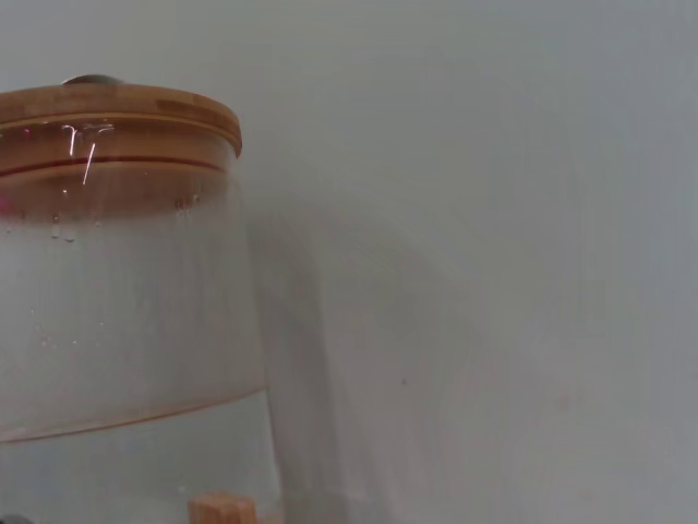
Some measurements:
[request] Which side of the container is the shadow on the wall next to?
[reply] Its right side
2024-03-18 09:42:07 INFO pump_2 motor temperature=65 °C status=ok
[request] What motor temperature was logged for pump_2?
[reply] 65 °C
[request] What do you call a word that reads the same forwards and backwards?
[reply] A word that reads the same in both directions is called a palindrome.
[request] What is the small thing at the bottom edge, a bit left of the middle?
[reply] A light brown, wooden-looking block
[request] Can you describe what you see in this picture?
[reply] A clear container with a round wooden top stands on the left, partly cut off by the edge of the photo. Droplets cling to its inside, and it seems to hold a clear liquid in its lower part. The rest of the view is a plain, pale grey wall with soft shadows on it.
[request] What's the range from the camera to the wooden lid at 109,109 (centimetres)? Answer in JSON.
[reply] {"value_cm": 27.3}
